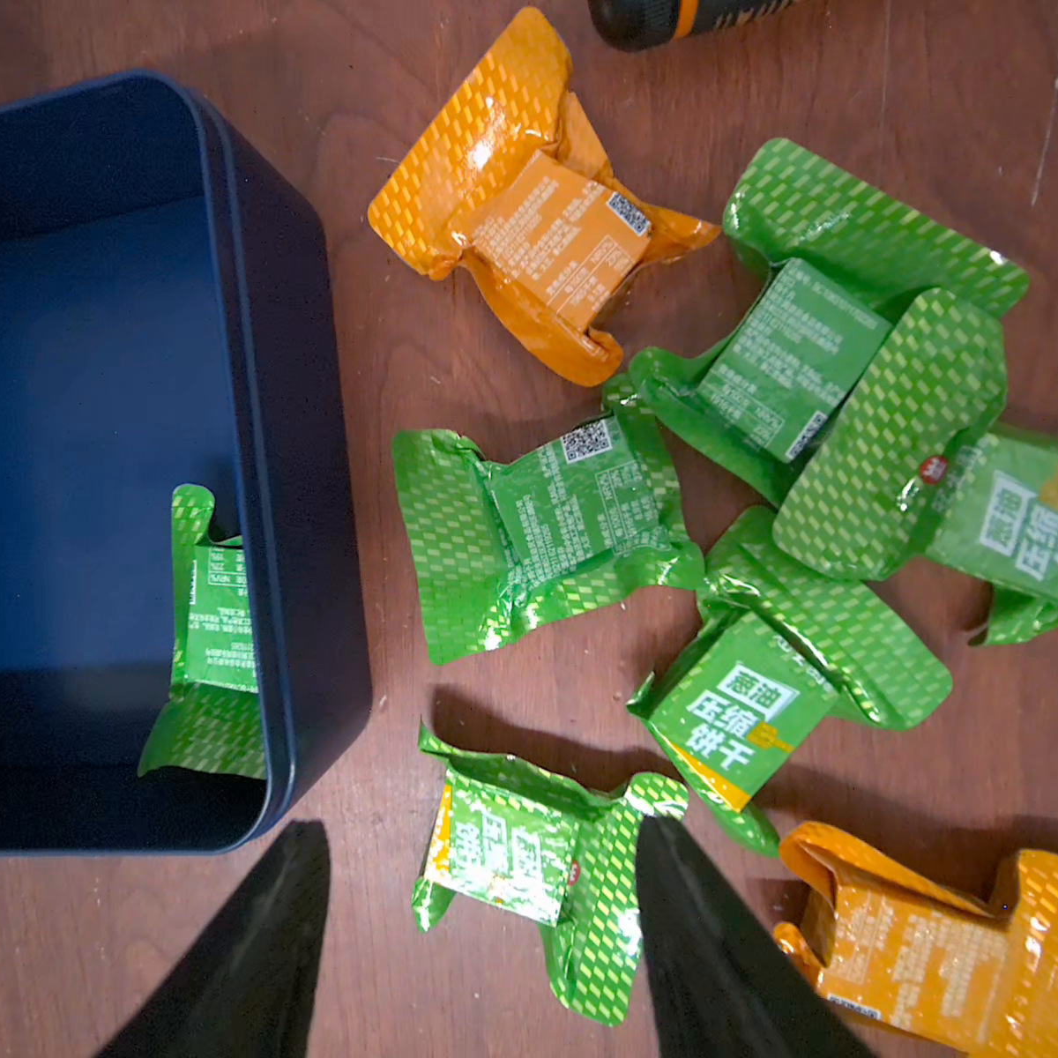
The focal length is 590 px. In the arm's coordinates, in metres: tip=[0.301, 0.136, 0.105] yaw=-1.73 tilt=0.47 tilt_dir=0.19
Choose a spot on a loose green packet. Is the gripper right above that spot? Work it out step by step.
Loose green packet: pixel (528, 871)
Spot straight below the gripper: (547, 689)
Error right in the picture ≈ -0.003 m
Error up in the picture ≈ -0.045 m
Picture right, in the arm's axes = (cos(yaw), sin(yaw)) = (cos(-1.73), sin(-1.73)) = (-0.159, -0.987)
Picture up, in the arm's axes = (-sin(yaw), cos(yaw)) = (0.987, -0.159)
Move = error right · picture right + error up · picture up = -0.003 · (-0.159, -0.987) + (-0.045) · (0.987, -0.159) = (-0.044, 0.010) m
Goal = tip + move = (0.301, 0.136) + (-0.044, 0.010) = (0.257, 0.146) m
Length of the move = √((-0.044)² + 0.010²) = 0.045 m
Lined up (within 0.02 m)? 0.045 ≥ 0.02, so no
